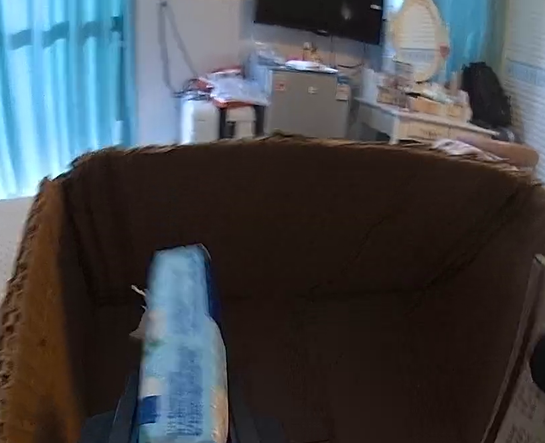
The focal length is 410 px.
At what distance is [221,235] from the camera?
0.206m

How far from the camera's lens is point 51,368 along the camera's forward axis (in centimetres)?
14.1

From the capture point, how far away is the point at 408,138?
1873mm

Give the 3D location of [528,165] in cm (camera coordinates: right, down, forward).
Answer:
(113.7, -27.5, 154.9)

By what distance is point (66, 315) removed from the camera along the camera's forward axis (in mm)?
170

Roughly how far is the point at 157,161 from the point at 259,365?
15.9 cm

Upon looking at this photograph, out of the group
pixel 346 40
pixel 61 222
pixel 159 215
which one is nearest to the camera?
pixel 61 222

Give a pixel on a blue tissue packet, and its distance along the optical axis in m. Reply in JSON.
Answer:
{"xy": [183, 354], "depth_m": 0.092}

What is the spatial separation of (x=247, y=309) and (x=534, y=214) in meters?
0.199

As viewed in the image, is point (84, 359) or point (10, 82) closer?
point (84, 359)

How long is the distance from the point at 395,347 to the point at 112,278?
0.670ft

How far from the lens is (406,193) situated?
0.205m

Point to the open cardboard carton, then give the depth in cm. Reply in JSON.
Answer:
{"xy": [333, 253], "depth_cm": 24.1}

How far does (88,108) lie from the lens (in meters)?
1.870

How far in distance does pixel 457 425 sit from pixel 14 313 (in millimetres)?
294

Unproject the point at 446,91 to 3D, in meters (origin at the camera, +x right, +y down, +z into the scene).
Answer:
(1.053, -0.778, 2.216)

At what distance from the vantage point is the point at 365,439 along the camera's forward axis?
0.799 ft

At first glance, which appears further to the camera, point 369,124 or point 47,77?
point 369,124

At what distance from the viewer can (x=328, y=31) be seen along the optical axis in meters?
1.959
